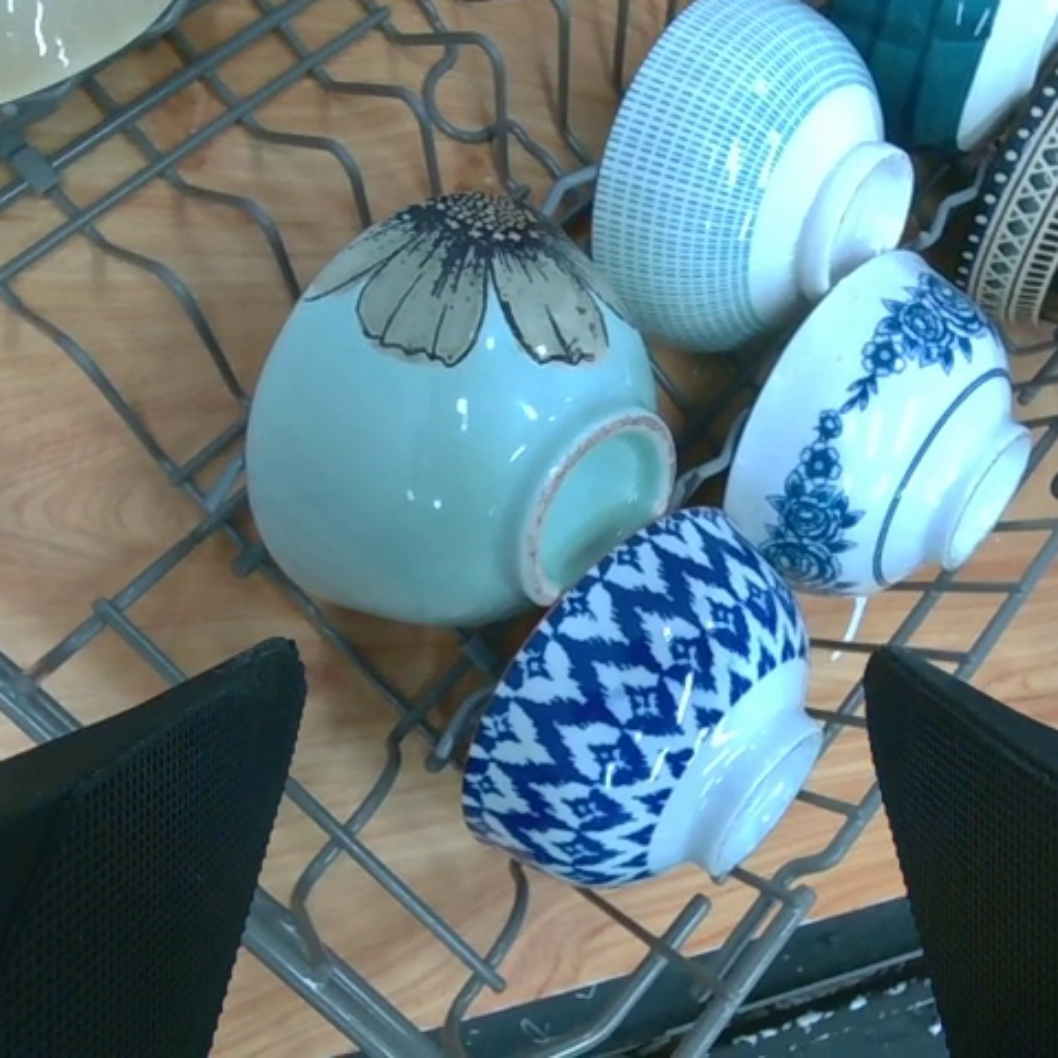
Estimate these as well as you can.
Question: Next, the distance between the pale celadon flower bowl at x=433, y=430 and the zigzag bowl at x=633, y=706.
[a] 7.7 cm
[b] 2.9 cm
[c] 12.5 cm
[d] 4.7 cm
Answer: a

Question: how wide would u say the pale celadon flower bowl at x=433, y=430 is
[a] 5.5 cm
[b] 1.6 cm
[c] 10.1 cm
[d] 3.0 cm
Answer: c

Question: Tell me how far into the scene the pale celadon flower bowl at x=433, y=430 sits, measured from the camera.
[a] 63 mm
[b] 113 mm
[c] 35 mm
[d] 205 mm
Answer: d

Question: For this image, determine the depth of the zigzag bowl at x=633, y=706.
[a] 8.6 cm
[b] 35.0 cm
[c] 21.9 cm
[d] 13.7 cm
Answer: c

